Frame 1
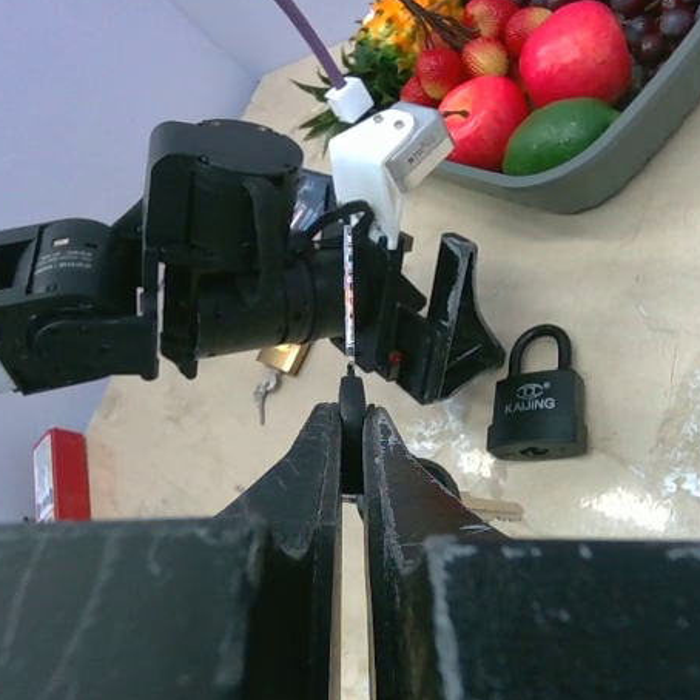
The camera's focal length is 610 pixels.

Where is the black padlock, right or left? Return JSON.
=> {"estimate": "right"}
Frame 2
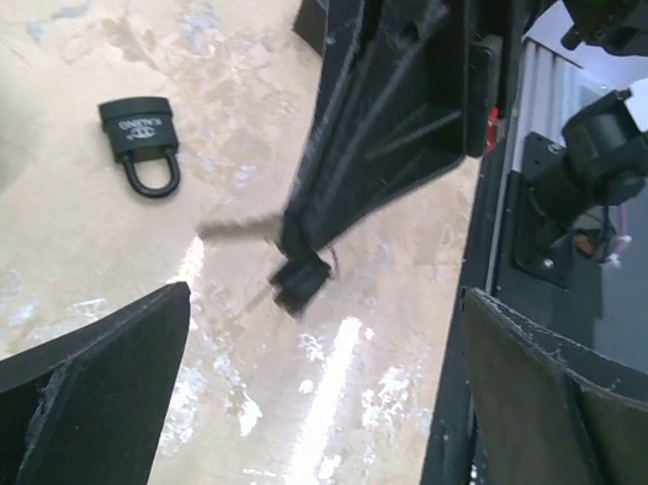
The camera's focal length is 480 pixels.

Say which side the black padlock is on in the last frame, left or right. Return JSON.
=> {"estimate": "left"}
